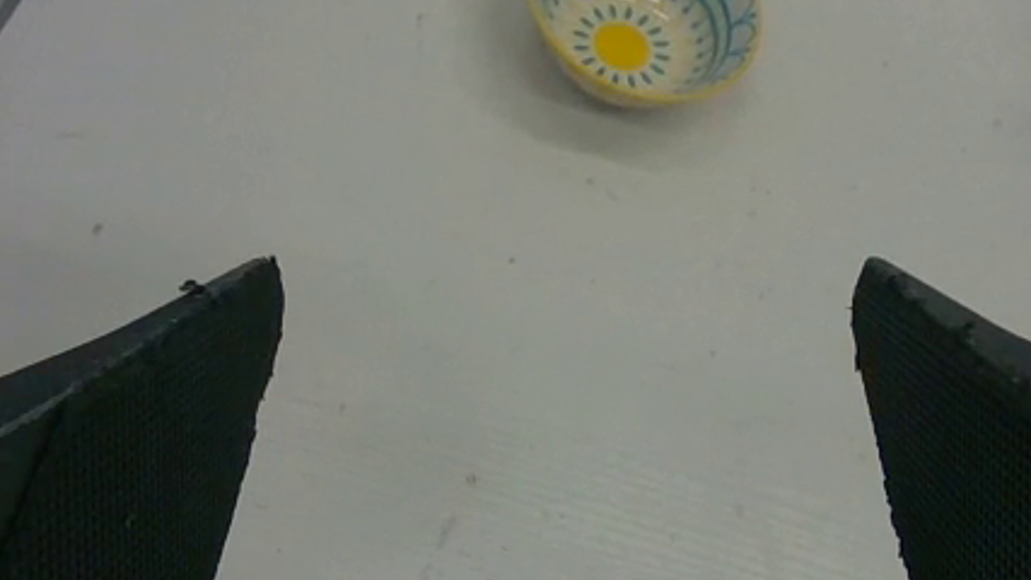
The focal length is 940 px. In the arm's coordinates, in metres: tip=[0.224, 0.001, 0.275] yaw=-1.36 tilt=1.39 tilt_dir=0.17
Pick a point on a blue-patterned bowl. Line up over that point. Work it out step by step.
Blue-patterned bowl: at (645, 6)
Going straight down, the gripper lands at: (425, 570)
Error right in the picture ≈ 0.091 m
Error up in the picture ≈ 0.286 m
Picture right, in the arm's axes = (cos(yaw), sin(yaw)) = (cos(-1.36), sin(-1.36)) = (0.209, -0.978)
Picture up, in the arm's axes = (-sin(yaw), cos(yaw)) = (0.978, 0.209)
Move = error right × picture right + error up × picture up = 0.091 × (0.209, -0.978) + 0.286 × (0.978, 0.209) = (0.299, -0.029) m
Goal = tip + move = (0.224, 0.001) + (0.299, -0.029) = (0.523, -0.028) m
Distance to move = √(0.299² + (-0.029)²) = 0.300 m
Lined up before moving (within 0.02 m)? 0.300 ≥ 0.02, so no
